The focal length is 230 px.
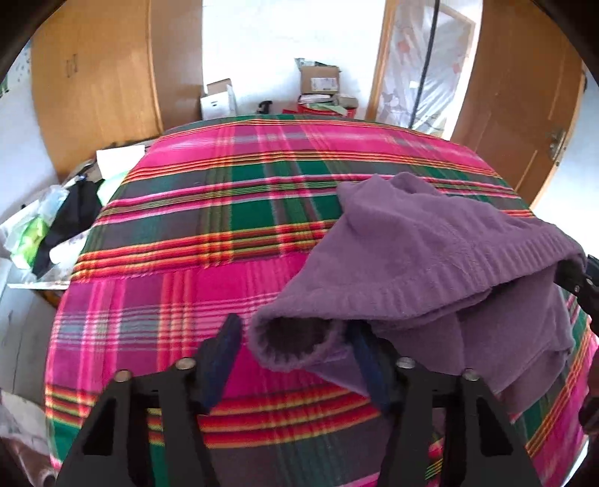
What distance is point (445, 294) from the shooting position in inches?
3.85

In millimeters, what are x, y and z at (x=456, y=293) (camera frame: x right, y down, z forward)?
(82, 18, 98)

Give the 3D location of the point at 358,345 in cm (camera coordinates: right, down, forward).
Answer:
(2.6, 3.8, 9.4)

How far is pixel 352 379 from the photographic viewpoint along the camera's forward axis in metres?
0.118

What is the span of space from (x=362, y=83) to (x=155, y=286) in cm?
139.5

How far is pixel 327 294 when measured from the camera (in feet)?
0.338

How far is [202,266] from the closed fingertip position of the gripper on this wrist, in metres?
0.084

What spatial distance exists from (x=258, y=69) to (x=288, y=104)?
27.7 cm

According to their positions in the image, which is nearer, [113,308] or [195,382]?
[195,382]

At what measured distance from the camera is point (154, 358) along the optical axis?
11.7cm

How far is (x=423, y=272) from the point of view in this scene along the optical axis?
105 millimetres

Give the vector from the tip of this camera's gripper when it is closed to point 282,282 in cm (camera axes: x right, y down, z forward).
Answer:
(-1.1, -1.7, 3.1)

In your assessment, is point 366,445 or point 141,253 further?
point 141,253

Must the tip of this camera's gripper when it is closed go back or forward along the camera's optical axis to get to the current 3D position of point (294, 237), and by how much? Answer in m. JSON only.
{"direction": "forward", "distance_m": 0.058}

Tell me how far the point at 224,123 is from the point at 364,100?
3.657ft

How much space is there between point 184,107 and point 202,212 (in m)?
1.012

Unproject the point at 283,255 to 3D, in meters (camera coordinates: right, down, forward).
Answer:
(-0.012, -0.002, 0.177)

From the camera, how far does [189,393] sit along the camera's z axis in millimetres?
61

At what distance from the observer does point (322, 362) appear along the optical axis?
0.395 ft

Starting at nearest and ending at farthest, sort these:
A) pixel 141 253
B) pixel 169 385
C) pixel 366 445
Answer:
pixel 169 385 → pixel 366 445 → pixel 141 253

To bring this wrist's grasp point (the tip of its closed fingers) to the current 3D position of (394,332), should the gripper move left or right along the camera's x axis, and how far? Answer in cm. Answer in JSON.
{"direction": "right", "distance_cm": 5.8}

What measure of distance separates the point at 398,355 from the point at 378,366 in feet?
0.035

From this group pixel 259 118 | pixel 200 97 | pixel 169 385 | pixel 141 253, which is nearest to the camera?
pixel 169 385

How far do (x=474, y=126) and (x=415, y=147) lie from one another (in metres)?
1.437

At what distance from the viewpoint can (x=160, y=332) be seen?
129mm

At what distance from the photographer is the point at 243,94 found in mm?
1043

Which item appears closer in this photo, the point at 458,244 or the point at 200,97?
the point at 458,244
